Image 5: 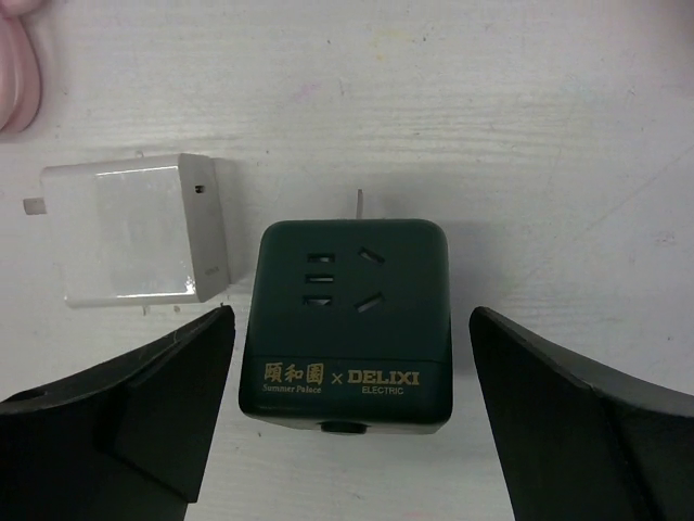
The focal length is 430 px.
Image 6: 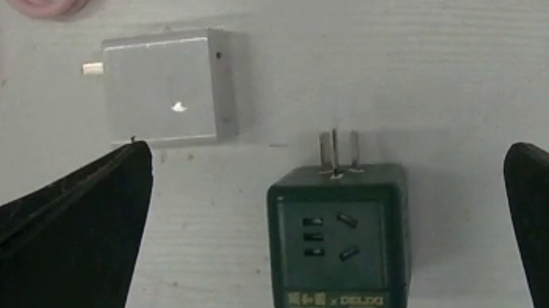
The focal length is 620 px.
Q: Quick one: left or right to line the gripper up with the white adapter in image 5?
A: Left
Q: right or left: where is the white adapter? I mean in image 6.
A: Left
